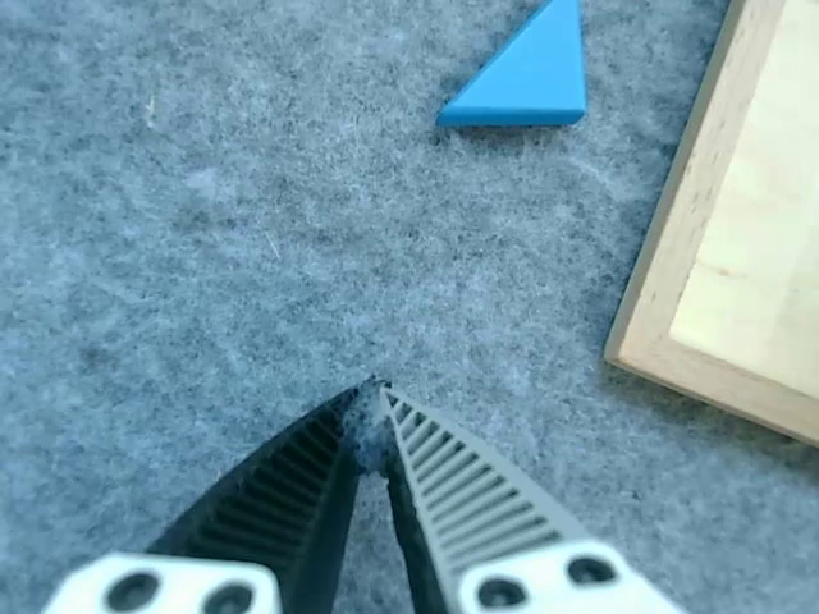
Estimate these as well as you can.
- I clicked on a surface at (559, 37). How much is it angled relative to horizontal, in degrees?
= 2
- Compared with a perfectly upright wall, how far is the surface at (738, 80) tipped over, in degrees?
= 88
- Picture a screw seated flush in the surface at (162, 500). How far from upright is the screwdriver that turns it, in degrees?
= 0
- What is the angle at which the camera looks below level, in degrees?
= 83
